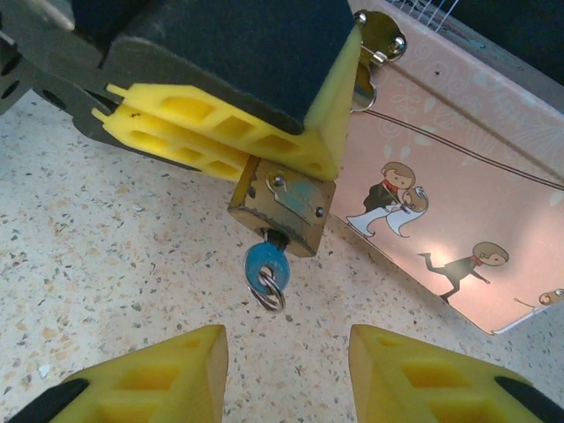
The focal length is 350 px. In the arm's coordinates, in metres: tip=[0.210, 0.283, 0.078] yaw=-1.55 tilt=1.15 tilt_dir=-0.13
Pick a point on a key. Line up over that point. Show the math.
Key: pixel (265, 263)
Going straight down, the gripper lands at: (238, 392)
Offset right in the image ≈ -0.010 m (measured in the arm's xy plane; from this camera angle, the point appears right of the landing spot)
Offset up in the image ≈ 0.018 m
Image right, in the arm's axes = (cos(yaw), sin(yaw)) = (cos(-1.55), sin(-1.55)) = (0.021, -1.000)
Image up, in the arm's axes = (-sin(yaw), cos(yaw)) = (1.000, 0.021)
Move = offset right × image right + offset up × image up = -0.010 × (0.021, -1.000) + 0.018 × (1.000, 0.021) = (0.018, 0.010) m
Goal = tip + move = (0.210, 0.283) + (0.018, 0.010) = (0.228, 0.293) m
Distance to move = √(0.018² + 0.010²) = 0.021 m
Lined up to begin with (within 0.02 m)? 0.021 ≥ 0.02, so no
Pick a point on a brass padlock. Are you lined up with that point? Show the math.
Brass padlock: pixel (282, 204)
Going straight down, the gripper lands at: (238, 392)
Offset right in the image ≈ -0.008 m (measured in the arm's xy plane; from this camera angle, the point appears right of the landing spot)
Offset up in the image ≈ 0.030 m
Image right, in the arm's axes = (cos(yaw), sin(yaw)) = (cos(-1.55), sin(-1.55)) = (0.021, -1.000)
Image up, in the arm's axes = (-sin(yaw), cos(yaw)) = (1.000, 0.021)
Move = offset right × image right + offset up × image up = -0.008 × (0.021, -1.000) + 0.030 × (1.000, 0.021) = (0.030, 0.009) m
Goal = tip + move = (0.210, 0.283) + (0.030, 0.009) = (0.240, 0.292) m
Distance to move = √(0.030² + 0.009²) = 0.031 m
Lined up (within 0.02 m)? 0.031 ≥ 0.02, so no
